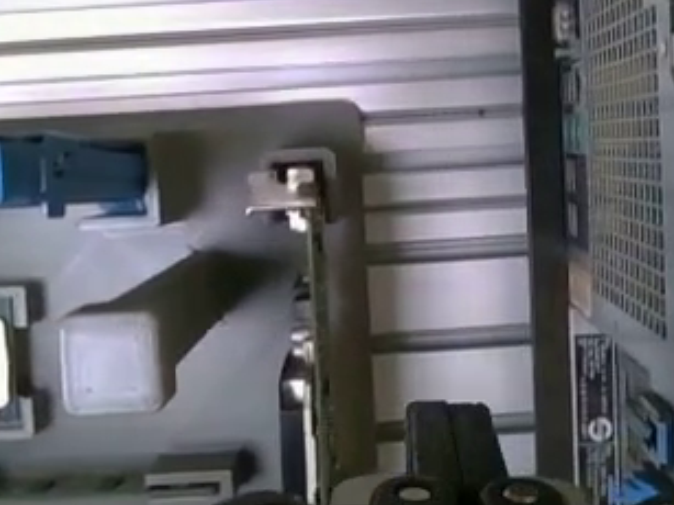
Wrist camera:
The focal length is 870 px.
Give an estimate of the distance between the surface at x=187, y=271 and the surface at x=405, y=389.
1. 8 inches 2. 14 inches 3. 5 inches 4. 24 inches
3
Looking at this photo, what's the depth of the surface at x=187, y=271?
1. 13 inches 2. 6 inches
1
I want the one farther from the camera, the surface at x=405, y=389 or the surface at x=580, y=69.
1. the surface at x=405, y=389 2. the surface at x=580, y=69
1
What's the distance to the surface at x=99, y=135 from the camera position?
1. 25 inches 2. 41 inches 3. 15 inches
3
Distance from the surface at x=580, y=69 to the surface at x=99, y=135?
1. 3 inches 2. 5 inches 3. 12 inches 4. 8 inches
4
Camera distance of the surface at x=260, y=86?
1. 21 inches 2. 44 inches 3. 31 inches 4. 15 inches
4
